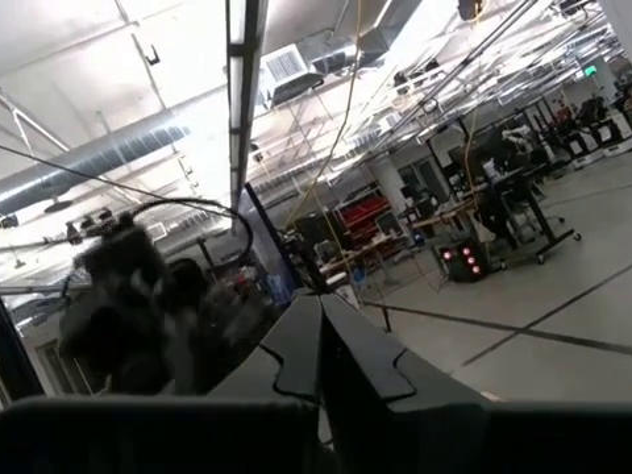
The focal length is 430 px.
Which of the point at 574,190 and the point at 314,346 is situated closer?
the point at 314,346

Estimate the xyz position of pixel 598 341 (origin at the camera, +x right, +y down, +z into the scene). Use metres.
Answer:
(1.705, 0.635, 2.732)

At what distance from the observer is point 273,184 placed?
529.2 centimetres

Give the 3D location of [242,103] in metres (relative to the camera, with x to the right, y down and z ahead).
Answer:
(-0.530, -0.961, 3.059)

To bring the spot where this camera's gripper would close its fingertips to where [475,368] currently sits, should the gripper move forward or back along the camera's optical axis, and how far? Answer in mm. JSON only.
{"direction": "forward", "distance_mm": 3001}

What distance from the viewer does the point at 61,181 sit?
341.4 centimetres

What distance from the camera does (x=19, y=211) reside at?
11.484 ft

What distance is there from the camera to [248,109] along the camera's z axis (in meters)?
3.138

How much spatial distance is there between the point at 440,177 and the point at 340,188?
4.085ft

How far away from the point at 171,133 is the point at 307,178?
2.080 meters

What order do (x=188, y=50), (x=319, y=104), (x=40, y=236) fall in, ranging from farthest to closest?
(x=319, y=104), (x=40, y=236), (x=188, y=50)

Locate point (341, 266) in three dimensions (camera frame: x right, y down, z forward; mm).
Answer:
(297, 357, 5231)

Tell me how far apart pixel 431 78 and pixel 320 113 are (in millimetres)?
1446

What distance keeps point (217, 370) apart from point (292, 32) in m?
3.921

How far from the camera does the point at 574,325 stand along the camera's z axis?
10.051ft

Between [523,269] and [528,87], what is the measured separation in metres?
2.483

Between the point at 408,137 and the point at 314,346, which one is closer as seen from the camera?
the point at 314,346

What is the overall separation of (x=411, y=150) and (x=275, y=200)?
183.4 centimetres

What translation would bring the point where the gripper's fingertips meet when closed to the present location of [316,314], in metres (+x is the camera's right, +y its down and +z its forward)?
(-0.001, -0.003, -0.018)

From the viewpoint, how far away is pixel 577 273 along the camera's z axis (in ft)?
12.727

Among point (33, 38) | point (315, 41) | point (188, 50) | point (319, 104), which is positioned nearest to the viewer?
point (33, 38)

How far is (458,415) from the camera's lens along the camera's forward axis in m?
0.042

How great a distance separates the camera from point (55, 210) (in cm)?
434.6

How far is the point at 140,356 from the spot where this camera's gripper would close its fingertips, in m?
0.227

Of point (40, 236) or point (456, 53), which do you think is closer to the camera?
point (40, 236)

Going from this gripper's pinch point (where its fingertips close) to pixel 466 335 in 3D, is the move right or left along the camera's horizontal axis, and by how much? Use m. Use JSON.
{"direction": "right", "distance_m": 1.257}

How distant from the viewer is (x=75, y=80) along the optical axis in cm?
304.6
